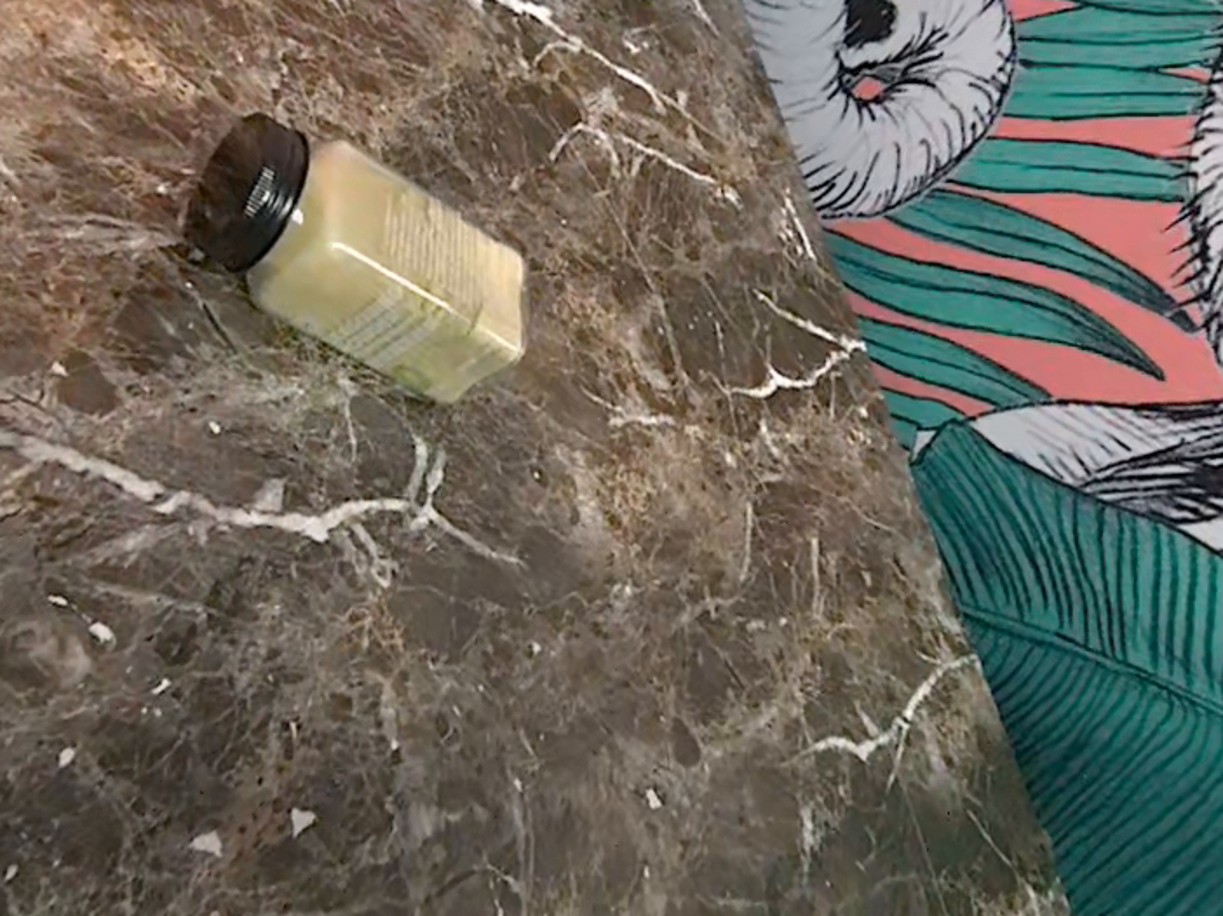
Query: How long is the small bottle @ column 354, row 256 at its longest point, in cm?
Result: roughly 10.9 cm
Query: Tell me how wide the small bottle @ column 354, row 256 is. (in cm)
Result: roughly 5.3 cm
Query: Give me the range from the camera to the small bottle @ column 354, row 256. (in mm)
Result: roughly 340 mm
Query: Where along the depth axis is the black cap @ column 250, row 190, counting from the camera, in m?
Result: roughly 0.325 m
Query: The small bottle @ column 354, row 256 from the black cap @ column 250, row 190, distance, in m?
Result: roughly 0.034 m
